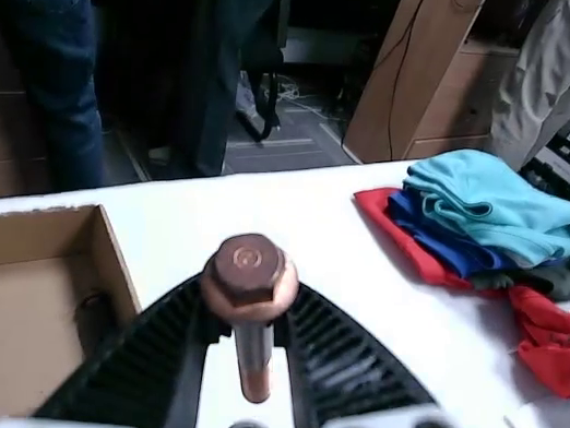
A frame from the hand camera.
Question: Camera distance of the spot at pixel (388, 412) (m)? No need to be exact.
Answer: 0.08 m.

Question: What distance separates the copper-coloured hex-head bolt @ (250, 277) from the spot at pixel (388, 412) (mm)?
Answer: 42 mm.

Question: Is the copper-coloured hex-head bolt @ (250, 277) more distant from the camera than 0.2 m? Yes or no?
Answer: No.

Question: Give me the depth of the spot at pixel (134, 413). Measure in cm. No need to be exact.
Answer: 8 cm.

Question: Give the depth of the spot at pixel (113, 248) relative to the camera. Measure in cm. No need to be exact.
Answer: 36 cm.

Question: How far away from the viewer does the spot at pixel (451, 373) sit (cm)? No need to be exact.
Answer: 42 cm.

